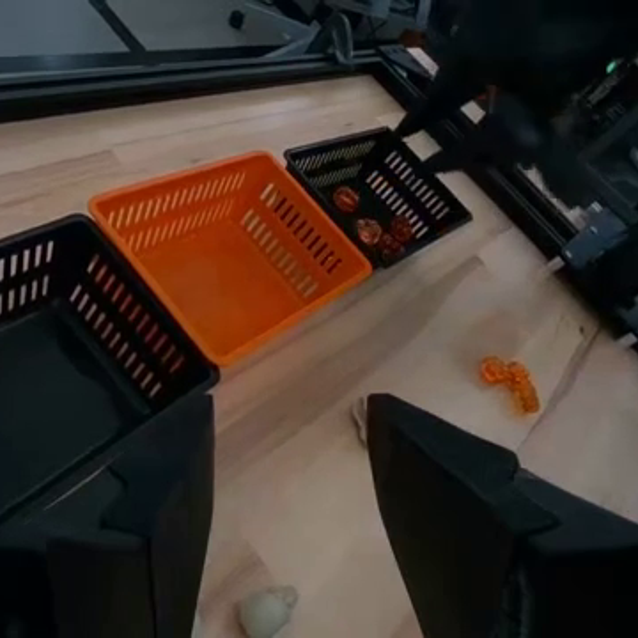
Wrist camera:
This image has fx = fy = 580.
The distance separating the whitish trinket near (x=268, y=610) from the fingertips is 8 inches.
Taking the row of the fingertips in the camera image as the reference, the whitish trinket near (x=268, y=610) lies below it.
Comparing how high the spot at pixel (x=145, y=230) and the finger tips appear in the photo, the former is higher.
